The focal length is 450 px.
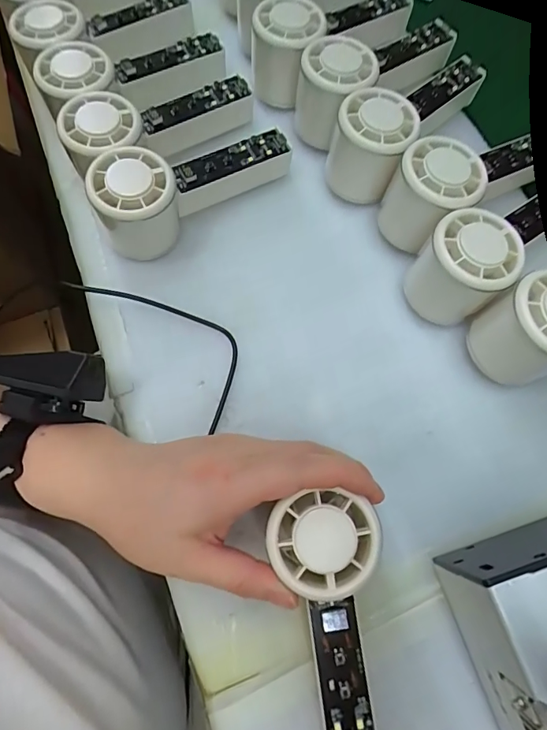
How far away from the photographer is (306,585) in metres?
0.22

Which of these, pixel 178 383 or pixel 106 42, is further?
pixel 106 42

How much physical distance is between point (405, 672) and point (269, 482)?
0.15m

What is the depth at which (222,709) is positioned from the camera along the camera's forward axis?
0.816ft

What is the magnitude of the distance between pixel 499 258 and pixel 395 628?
22.4cm

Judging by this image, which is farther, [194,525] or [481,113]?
[481,113]

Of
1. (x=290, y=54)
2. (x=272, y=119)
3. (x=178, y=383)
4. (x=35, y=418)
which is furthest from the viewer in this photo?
(x=272, y=119)

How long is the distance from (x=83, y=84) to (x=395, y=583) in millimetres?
387

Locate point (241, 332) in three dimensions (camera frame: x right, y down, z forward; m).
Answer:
(-0.023, -0.024, 0.323)

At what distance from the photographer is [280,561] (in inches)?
8.66

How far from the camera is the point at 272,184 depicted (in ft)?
1.17

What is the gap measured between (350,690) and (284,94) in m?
0.41

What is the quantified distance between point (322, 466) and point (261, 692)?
0.14m

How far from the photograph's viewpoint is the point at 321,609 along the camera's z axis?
9.13 inches

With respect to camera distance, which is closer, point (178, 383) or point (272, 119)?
point (178, 383)

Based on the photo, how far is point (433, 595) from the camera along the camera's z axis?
0.26 metres

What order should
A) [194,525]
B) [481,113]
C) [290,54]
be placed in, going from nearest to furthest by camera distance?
[194,525] → [290,54] → [481,113]

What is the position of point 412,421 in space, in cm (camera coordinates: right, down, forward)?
(9.2, 3.7, 29.6)

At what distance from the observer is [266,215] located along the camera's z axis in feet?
1.14

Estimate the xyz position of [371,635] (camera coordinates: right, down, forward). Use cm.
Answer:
(5.6, 15.5, 25.7)

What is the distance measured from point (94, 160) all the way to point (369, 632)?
13.27 inches

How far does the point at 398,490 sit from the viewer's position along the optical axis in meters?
0.29

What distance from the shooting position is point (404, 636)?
0.26 meters
